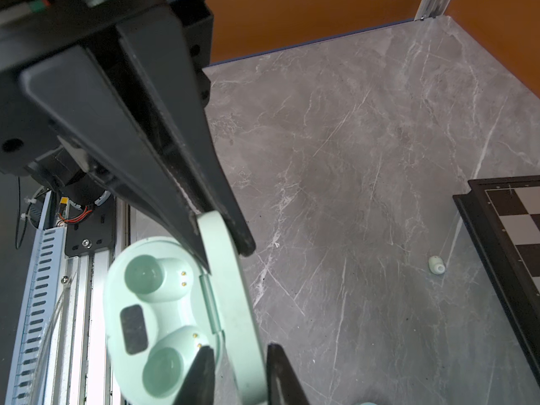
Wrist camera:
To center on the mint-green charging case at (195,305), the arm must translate left.
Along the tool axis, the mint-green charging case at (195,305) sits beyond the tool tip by 14 millimeters.
